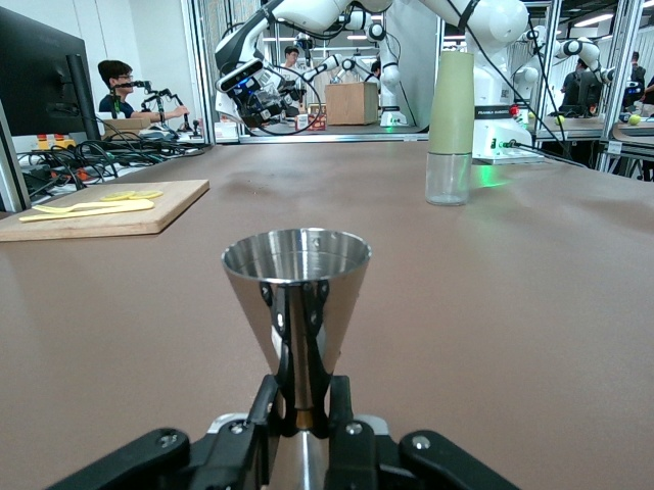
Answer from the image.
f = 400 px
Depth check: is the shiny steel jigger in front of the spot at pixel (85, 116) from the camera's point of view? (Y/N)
Y
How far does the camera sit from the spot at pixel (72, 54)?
122.2 cm
